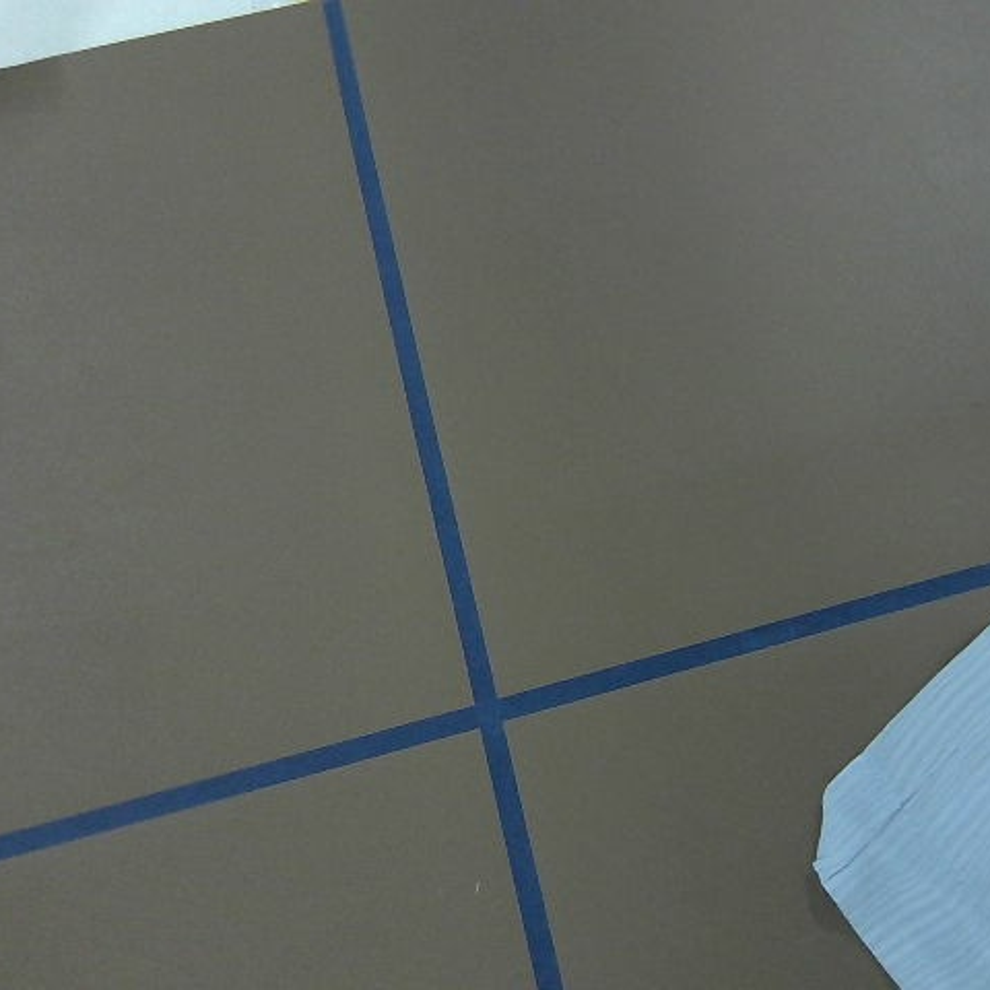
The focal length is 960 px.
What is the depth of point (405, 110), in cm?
51.3
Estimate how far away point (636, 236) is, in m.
0.491
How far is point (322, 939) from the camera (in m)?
0.392
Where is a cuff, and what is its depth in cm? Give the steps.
Position in the image: (918, 873)
Edge pixels: (864, 939), (951, 872)
Apparent size = √((951 - 864)² + (939 - 872)²) = 110 px
Real size ≈ 4.5 cm
Distance = focal length · real size / apparent size = 960 · 4.5 / 110 = 39.3 cm
